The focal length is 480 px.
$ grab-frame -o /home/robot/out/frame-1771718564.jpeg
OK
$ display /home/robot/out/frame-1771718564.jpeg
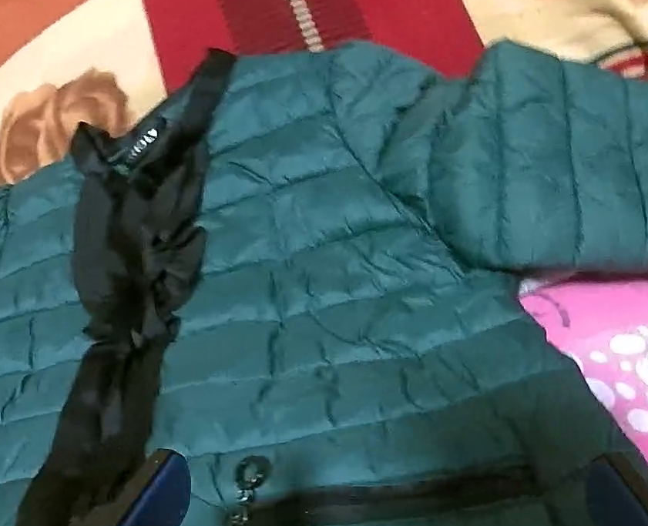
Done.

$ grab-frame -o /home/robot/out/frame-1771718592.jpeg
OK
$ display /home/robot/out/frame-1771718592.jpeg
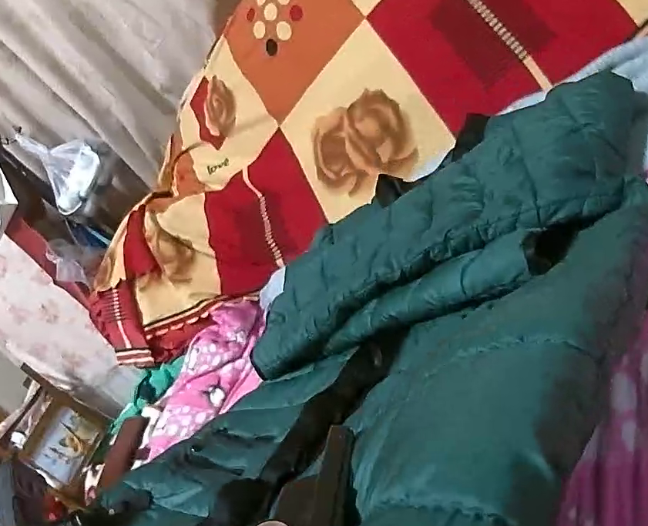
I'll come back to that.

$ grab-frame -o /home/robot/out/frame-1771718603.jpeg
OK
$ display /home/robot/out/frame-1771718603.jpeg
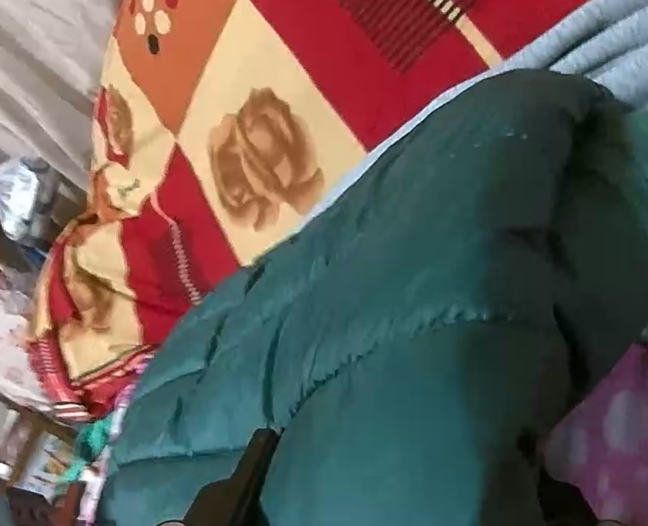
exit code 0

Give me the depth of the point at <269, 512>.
around 84 mm
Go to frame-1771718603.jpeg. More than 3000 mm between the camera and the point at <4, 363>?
nope
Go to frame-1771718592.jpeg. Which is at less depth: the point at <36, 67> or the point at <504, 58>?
the point at <504, 58>
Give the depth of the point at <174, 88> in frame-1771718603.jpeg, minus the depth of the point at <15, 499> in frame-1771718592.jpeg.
276 mm
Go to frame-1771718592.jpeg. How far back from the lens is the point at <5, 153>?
around 1393 mm
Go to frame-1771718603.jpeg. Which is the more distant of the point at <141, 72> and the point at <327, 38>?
the point at <141, 72>
